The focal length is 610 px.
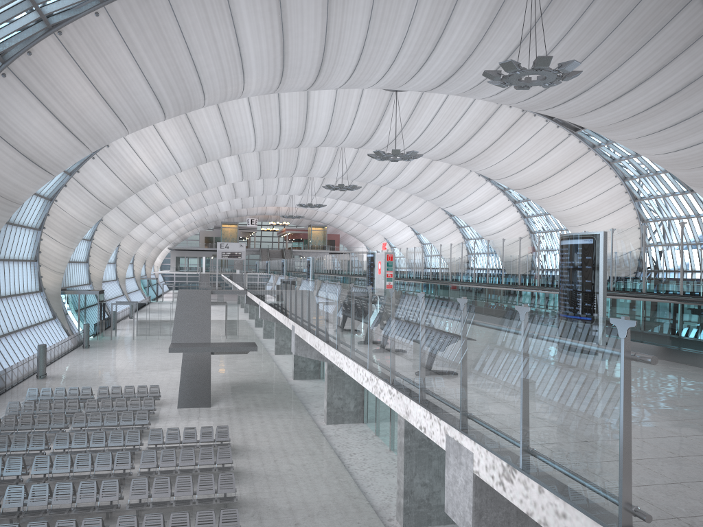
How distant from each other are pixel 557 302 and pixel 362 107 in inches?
1426

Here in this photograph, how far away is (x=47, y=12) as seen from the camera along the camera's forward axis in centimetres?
2187

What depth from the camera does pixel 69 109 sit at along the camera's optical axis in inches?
1041

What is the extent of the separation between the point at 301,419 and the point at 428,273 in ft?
26.4

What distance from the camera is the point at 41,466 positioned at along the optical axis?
16.9 m

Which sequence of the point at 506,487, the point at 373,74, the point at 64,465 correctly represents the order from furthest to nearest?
the point at 373,74 > the point at 64,465 > the point at 506,487

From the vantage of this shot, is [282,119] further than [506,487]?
Yes

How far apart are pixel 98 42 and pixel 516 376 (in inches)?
995

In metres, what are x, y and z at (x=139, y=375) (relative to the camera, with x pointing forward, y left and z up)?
(34.65, 12.09, -6.35)

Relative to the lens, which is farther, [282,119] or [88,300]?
[88,300]

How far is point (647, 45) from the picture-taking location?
3036cm

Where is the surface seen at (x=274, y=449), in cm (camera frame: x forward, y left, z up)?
(2087, 265, -639)

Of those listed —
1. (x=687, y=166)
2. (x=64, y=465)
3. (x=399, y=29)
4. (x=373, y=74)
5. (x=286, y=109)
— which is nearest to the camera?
(x=64, y=465)

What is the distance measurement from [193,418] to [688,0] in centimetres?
2889

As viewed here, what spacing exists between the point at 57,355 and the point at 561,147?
40.7 m

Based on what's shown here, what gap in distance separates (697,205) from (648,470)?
4934 centimetres

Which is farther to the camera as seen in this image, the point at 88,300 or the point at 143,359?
the point at 88,300

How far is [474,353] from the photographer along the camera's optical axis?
463cm

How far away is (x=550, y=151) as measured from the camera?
5005cm

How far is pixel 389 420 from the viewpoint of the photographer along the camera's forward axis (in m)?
21.6

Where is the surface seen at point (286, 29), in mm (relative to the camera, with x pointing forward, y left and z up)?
(27293, 2908, 10510)

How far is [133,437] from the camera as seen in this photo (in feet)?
64.8

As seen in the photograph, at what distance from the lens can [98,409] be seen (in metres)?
24.7
